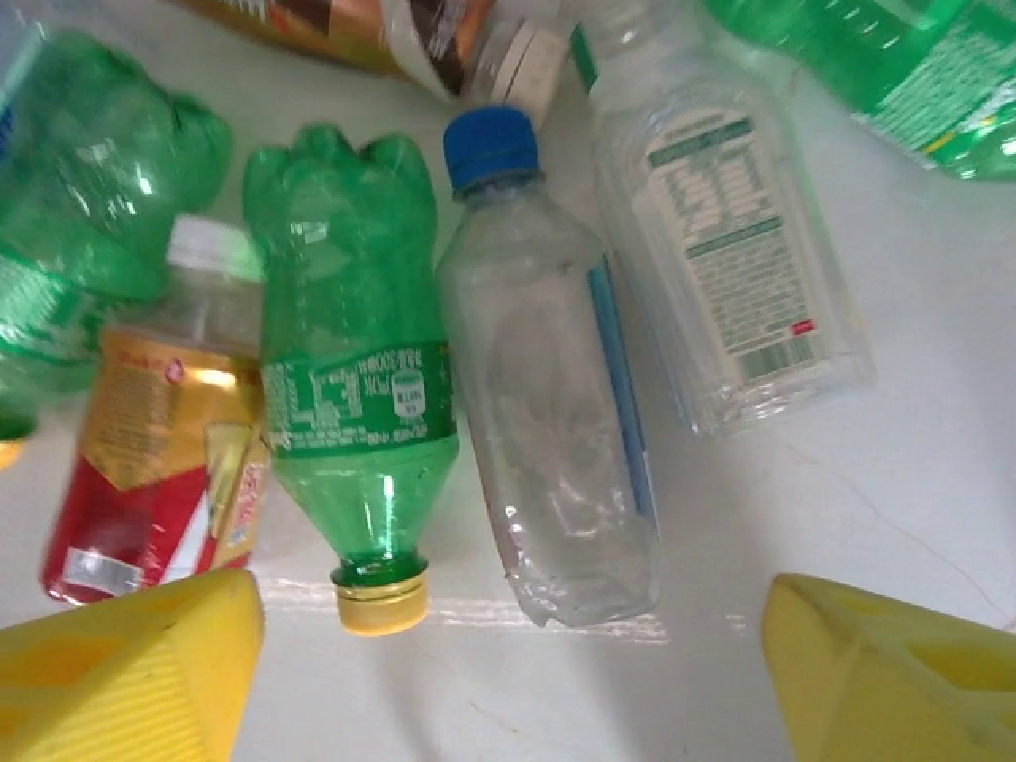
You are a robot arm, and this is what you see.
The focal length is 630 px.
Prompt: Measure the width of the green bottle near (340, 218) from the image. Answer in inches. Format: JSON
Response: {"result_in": 2.2}

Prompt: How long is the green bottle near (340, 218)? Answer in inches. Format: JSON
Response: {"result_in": 6.3}

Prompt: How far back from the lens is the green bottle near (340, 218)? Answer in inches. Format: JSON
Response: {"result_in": 7.5}

